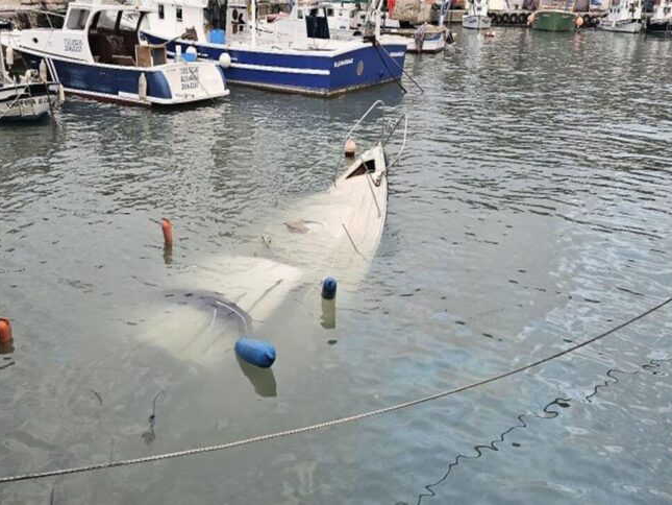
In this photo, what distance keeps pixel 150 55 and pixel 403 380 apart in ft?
63.3

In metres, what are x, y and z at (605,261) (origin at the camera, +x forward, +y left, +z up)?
(11.90, -4.87, -0.16)

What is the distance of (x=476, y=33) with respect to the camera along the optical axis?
205 feet

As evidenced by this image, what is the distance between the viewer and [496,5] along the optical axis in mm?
80901

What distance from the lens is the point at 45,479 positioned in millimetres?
6268

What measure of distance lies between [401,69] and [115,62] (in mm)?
13437

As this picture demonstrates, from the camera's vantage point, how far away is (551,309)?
10.1 metres

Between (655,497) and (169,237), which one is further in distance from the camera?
(169,237)

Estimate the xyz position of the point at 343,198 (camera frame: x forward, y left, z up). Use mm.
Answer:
(14118, -151, 1184)

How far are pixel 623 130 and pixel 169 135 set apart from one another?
1516cm

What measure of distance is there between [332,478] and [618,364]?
450 centimetres

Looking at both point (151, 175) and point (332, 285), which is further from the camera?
point (151, 175)

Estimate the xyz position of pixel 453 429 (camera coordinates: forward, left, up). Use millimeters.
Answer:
(7419, -1342, -2025)

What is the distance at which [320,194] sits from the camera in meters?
14.7

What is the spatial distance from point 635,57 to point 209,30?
29911 mm

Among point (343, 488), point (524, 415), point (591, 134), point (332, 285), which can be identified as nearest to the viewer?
point (343, 488)

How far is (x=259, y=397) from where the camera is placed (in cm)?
775

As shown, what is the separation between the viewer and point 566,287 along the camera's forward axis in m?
10.9

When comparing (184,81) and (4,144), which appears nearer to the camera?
(4,144)

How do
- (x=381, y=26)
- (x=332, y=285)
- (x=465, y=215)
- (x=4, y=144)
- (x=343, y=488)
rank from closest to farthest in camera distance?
(x=343, y=488) → (x=332, y=285) → (x=465, y=215) → (x=4, y=144) → (x=381, y=26)

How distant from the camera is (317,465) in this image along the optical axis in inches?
266

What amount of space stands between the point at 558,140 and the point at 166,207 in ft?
43.3

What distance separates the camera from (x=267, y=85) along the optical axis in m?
27.3
